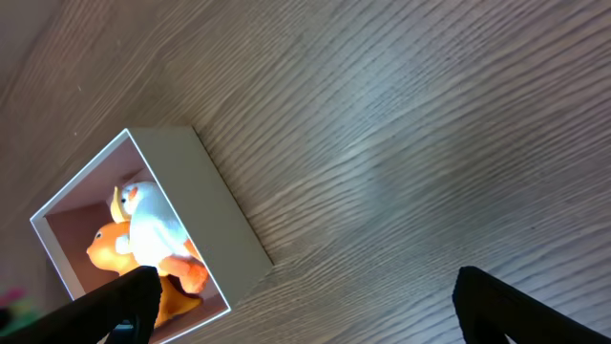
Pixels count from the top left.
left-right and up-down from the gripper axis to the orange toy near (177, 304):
0.149 m to the left; 0.222 m down
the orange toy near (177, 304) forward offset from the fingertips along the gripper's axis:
0.192 m
